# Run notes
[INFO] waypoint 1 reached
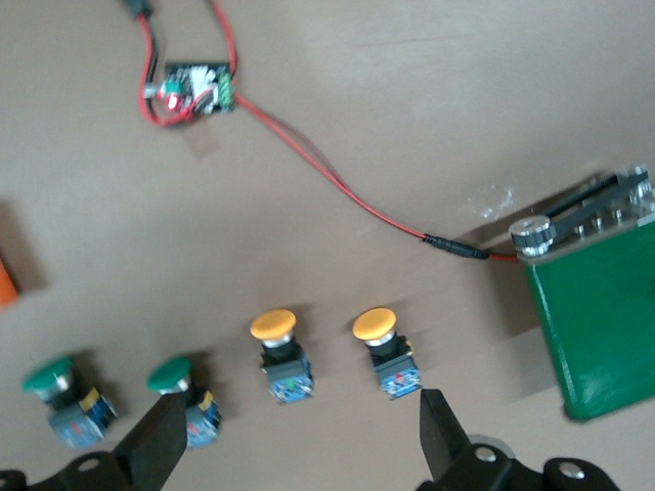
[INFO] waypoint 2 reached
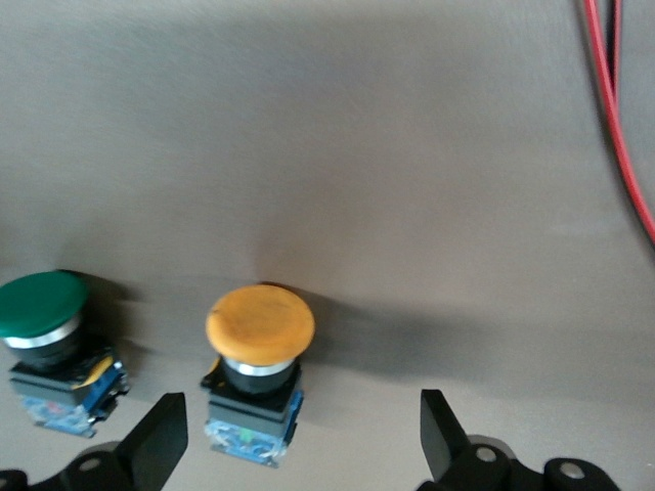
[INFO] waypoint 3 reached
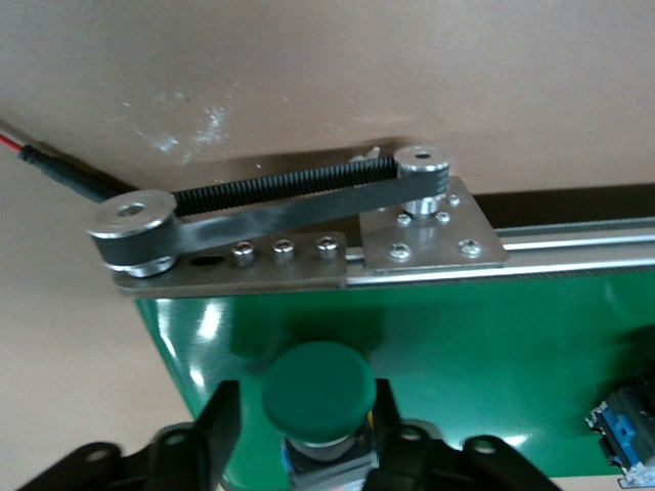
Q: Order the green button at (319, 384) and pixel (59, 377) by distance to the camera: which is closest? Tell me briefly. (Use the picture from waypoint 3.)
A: The green button at (319, 384) sits closer.
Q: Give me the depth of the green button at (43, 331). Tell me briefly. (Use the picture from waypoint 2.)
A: Approximately 0.162 m.
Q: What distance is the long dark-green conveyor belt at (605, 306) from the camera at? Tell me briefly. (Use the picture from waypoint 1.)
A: About 0.295 m.
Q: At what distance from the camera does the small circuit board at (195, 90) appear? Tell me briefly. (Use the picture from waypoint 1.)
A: It's roughly 0.293 m from the lens.
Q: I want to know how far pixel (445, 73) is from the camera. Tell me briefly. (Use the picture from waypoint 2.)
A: Somewhere near 0.113 m.
